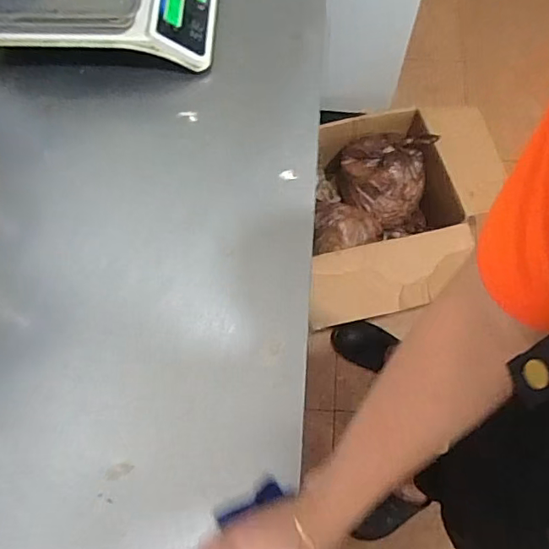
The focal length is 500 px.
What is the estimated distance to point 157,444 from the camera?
1.852 feet

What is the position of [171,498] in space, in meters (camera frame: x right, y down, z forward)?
(-0.110, 0.239, 0.544)

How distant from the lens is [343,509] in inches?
17.67

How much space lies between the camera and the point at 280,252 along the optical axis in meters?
0.627

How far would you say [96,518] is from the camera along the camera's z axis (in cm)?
53.8

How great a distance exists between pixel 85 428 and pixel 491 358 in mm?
433

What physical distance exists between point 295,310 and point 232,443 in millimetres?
167

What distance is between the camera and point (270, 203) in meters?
0.668

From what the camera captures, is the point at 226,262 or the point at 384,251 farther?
the point at 384,251

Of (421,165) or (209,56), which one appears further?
(421,165)

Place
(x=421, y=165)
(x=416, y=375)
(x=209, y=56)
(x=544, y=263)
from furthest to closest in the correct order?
(x=421, y=165)
(x=209, y=56)
(x=416, y=375)
(x=544, y=263)

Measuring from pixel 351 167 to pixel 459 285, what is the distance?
38.88 inches

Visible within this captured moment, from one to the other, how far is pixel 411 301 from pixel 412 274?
2.41 inches

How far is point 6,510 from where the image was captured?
546 mm

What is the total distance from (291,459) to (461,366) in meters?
0.239

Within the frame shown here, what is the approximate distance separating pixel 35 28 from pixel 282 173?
387 millimetres

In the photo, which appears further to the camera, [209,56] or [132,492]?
[209,56]

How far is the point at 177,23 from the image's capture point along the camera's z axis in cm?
71.5

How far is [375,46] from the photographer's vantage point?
1347 mm

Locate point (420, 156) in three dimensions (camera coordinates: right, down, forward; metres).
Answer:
(0.380, -0.309, 1.306)

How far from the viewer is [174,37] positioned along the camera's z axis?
69.3 centimetres

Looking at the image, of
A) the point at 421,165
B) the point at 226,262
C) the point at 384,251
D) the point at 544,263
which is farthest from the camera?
the point at 421,165

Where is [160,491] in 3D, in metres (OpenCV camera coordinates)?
(-0.122, 0.233, 0.547)
